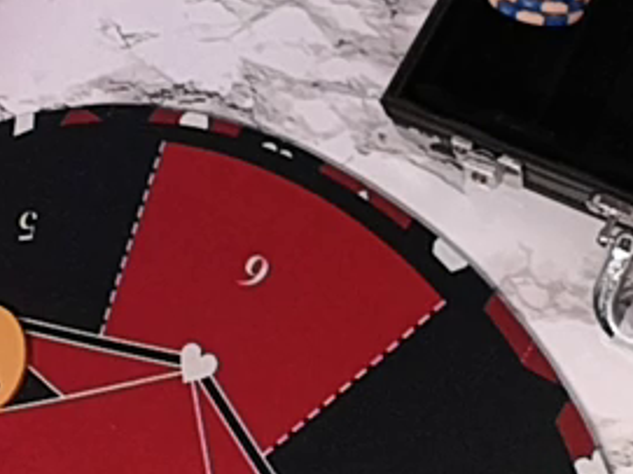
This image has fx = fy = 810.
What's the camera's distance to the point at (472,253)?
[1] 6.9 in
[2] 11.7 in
[2]
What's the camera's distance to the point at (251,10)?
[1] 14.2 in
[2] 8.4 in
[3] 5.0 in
[1]
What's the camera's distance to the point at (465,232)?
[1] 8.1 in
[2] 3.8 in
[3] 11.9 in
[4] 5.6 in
[3]
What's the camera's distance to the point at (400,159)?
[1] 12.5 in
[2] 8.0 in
[1]
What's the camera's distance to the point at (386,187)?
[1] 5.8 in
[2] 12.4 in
[2]
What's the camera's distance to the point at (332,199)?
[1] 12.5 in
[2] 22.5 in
[1]
